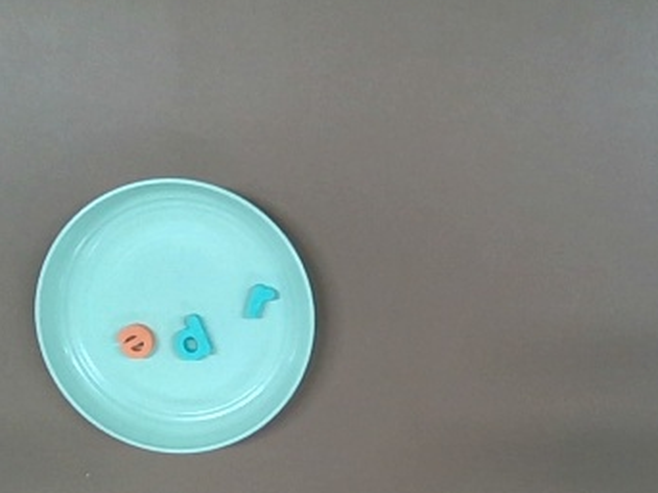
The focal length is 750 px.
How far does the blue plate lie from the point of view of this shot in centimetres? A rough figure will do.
Somewhere near 54 cm.
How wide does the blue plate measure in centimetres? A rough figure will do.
It measures about 20 cm.
